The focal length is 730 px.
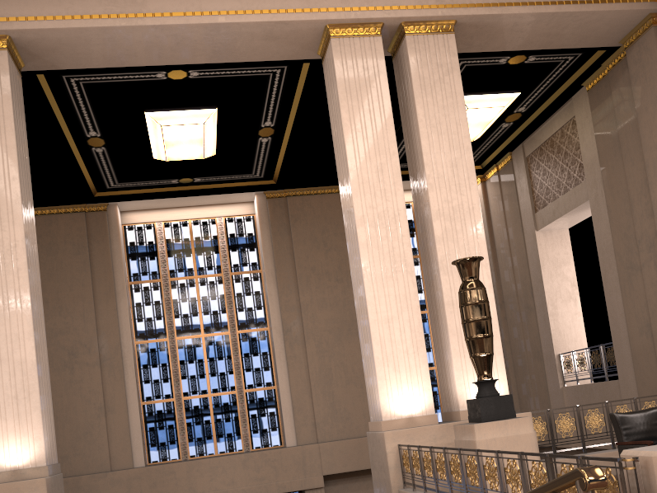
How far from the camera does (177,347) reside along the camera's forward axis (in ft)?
52.3

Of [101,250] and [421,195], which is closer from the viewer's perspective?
[421,195]

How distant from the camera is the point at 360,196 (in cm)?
965

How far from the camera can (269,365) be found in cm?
1618

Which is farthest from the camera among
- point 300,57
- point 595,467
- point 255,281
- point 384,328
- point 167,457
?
point 255,281

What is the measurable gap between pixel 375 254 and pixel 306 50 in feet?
10.5

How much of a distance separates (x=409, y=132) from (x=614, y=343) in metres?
5.44

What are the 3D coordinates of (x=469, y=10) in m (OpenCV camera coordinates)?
(1.90, -3.15, 10.37)

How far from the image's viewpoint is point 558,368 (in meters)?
14.6

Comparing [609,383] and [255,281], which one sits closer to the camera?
[609,383]

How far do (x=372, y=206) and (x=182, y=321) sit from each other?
7.84 m

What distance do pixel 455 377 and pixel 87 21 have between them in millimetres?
6379

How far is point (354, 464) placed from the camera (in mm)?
14961

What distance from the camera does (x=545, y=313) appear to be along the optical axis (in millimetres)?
14948

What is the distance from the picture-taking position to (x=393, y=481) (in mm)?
8500

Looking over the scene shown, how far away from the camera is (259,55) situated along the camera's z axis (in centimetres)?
1065

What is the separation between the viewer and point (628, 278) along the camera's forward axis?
12029mm

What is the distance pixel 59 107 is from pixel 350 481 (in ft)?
31.0

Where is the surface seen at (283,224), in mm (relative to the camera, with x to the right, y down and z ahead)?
(-993, -470, 16416)

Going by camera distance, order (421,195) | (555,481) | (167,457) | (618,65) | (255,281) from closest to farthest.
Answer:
(555,481) → (421,195) → (618,65) → (167,457) → (255,281)

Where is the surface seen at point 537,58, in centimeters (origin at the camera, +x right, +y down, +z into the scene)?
(337, -299, 1227)

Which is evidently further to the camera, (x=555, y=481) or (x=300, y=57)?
(x=300, y=57)

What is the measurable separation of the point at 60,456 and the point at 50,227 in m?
4.80
